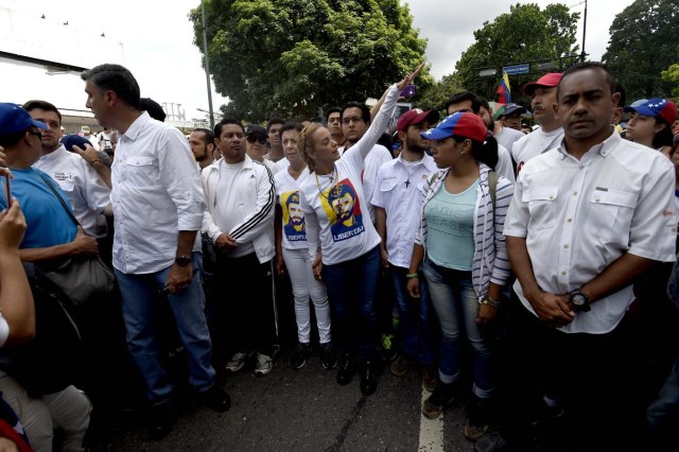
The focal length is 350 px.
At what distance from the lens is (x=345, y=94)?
17.0 m

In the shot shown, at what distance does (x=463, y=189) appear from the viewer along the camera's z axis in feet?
7.61

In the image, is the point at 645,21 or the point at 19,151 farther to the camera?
the point at 645,21

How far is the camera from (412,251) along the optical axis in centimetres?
291

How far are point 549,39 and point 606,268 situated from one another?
45.8 m

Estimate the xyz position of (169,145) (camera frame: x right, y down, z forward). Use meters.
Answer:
(-1.15, -0.54, 2.33)

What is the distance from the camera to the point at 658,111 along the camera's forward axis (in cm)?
300

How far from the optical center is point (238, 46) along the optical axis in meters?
16.8

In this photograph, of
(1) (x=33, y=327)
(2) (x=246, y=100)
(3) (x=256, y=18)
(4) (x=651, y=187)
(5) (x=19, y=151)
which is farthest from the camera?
(2) (x=246, y=100)

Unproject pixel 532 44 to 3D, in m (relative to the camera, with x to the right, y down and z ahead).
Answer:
(20.12, -19.02, 36.12)

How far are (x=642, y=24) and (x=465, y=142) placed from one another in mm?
65745

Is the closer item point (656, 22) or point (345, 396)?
point (345, 396)

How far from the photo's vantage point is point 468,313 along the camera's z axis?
2.35 metres

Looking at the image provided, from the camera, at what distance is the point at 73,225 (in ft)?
7.70

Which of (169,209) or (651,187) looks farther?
(169,209)

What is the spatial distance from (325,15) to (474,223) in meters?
17.5

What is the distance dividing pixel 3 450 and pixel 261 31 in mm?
17927

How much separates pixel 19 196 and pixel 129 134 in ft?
2.39

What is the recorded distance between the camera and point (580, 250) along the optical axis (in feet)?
5.66

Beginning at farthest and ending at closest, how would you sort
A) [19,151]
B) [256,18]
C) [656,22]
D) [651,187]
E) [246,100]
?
[656,22]
[246,100]
[256,18]
[19,151]
[651,187]

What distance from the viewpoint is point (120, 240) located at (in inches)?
98.3

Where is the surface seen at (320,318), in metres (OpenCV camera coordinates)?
(-0.18, 0.89, 3.31)

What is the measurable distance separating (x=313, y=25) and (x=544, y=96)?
16.2m
